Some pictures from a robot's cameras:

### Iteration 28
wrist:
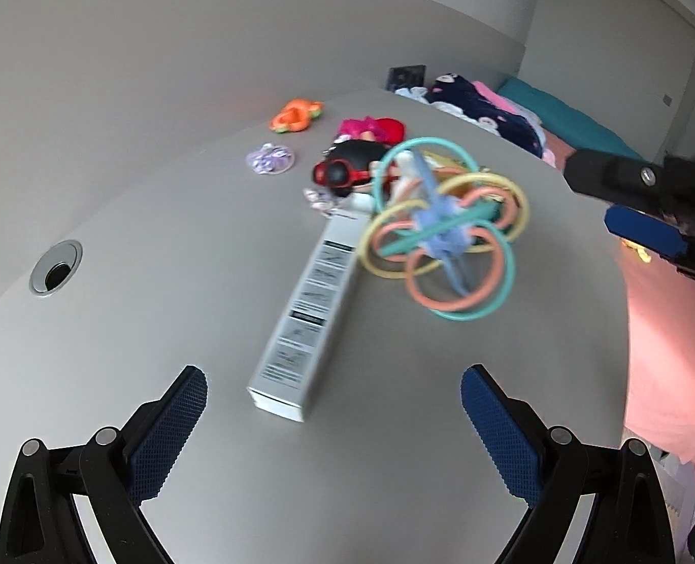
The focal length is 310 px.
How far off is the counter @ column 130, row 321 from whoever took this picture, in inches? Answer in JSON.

{"answer_in": 6.6}


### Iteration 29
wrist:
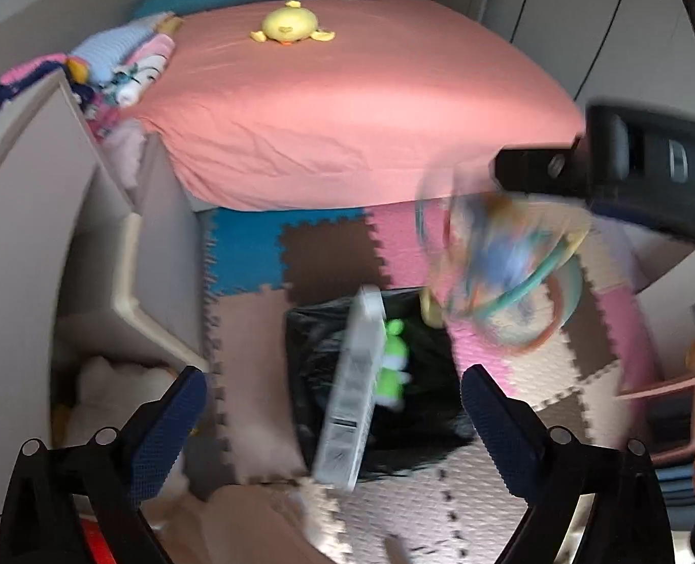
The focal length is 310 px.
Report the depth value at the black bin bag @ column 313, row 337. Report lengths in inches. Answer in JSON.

{"answer_in": 27.2}

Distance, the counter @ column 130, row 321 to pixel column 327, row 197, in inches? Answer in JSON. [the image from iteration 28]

{"answer_in": 7.1}

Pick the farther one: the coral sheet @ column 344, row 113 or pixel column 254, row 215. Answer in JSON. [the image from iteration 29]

{"answer": "pixel column 254, row 215"}

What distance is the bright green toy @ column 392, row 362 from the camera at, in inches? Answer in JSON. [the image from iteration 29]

{"answer_in": 28.1}

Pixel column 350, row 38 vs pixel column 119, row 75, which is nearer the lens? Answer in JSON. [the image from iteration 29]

{"answer": "pixel column 119, row 75"}

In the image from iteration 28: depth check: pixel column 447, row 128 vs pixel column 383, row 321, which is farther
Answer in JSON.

{"answer": "pixel column 447, row 128"}

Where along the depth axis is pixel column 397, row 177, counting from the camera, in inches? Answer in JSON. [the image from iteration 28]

{"answer_in": 9.1}

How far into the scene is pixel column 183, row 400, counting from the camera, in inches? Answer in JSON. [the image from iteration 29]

{"answer_in": 3.3}

